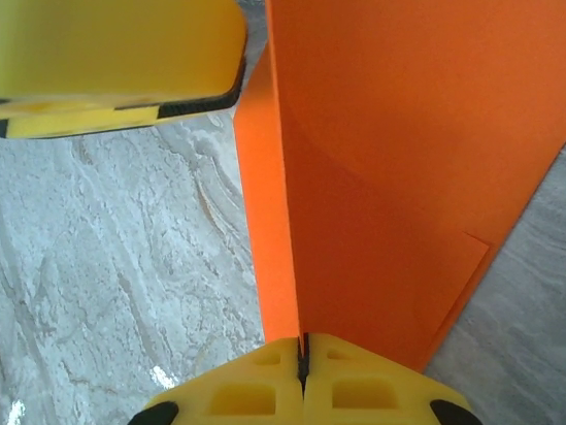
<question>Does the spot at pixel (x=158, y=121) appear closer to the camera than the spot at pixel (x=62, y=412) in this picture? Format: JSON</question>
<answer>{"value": true}</answer>
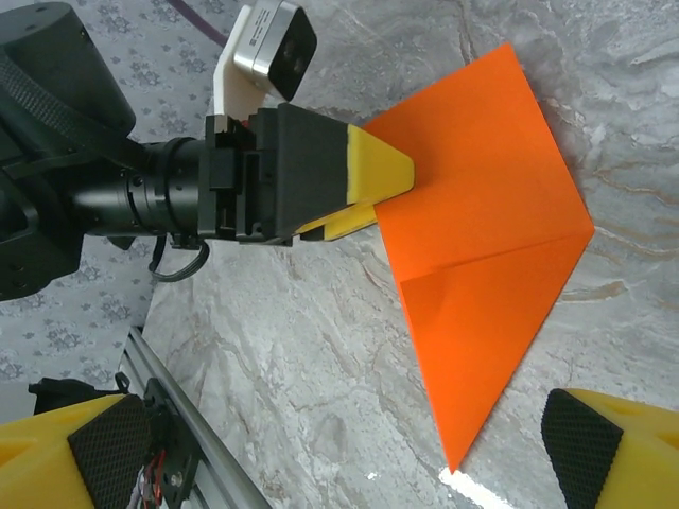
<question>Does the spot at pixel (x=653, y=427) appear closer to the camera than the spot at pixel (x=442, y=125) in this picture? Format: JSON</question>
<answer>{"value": true}</answer>
